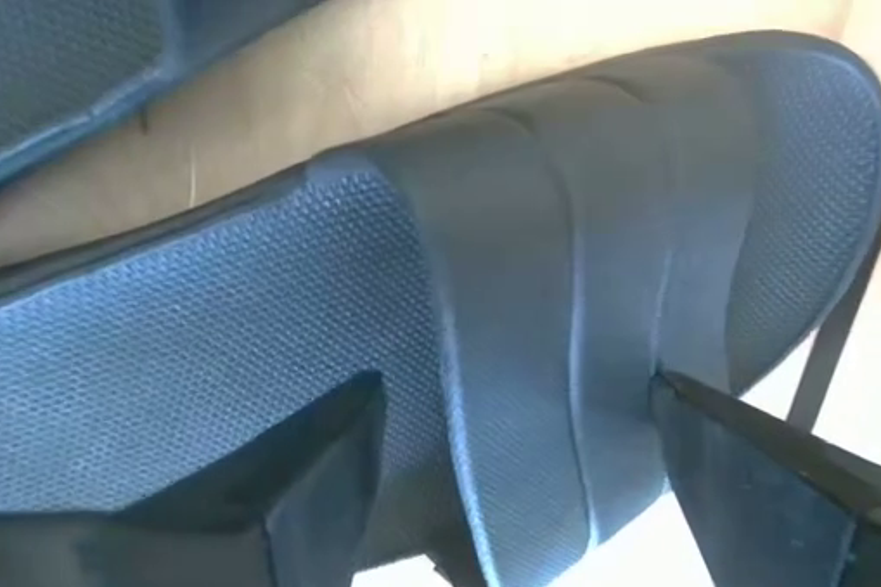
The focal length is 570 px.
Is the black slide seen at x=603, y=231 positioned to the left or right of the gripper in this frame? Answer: right
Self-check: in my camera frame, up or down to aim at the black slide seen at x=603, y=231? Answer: up
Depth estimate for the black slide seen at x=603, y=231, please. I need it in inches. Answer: 3.9 in
